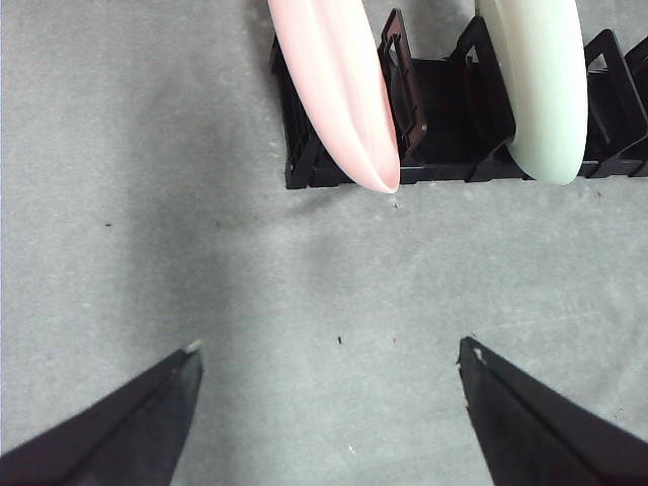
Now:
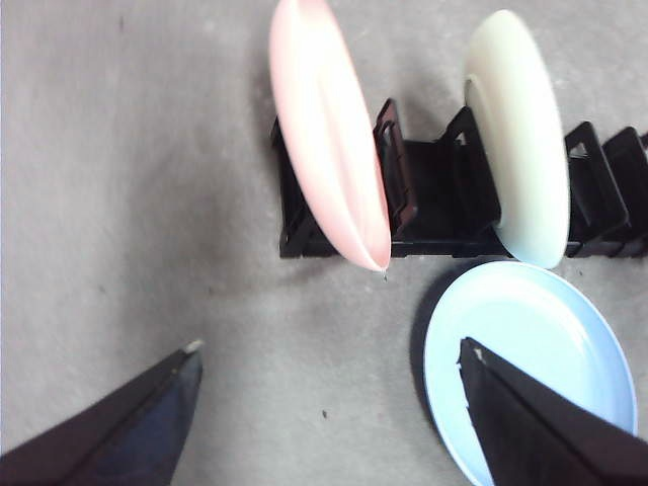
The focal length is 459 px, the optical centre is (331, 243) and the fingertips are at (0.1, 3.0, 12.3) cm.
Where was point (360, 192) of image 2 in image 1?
[367, 116]
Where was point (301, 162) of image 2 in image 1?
[303, 87]
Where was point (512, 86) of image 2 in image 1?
out of view
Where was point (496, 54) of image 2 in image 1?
out of view
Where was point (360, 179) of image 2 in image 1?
[367, 102]
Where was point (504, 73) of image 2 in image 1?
out of view
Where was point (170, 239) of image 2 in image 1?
[172, 172]
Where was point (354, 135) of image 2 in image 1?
[358, 54]
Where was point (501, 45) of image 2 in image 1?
out of view
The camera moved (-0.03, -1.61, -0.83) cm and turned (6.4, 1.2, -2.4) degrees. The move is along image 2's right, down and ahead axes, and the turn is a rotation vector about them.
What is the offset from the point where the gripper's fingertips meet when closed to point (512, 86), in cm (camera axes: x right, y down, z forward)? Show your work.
Same point in image 1: out of view, so can't triangulate
Estimated depth ≈ 29.3 cm
Right of the camera = (x - centre x) · depth / focal length = (512 - 331) · 29.3 / 459 = 11.6 cm
Down from the camera = (y - centre y) · depth / focal length = (86 - 243) · 29.3 / 459 = -10.0 cm
Offset = (right, down, depth) - fingertips = (11.6, -10.0, 29.3) - (0.1, 3.0, 12.3) = (11.5, -13.0, 17.0) cm
Is that point where the fingertips would close? no
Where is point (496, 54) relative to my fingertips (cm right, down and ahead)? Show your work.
Same point in image 1: out of view, so can't triangulate
Estimated depth ≈ 30.8 cm
Right of the camera = (x - centre x) · depth / focal length = (496 - 331) · 30.8 / 459 = 11.1 cm
Down from the camera = (y - centre y) · depth / focal length = (54 - 243) · 30.8 / 459 = -12.7 cm
Offset = (right, down, depth) - fingertips = (11.1, -12.7, 30.8) - (0.1, 3.0, 12.3) = (11.0, -15.7, 18.5) cm
Is that point where the fingertips would close? no
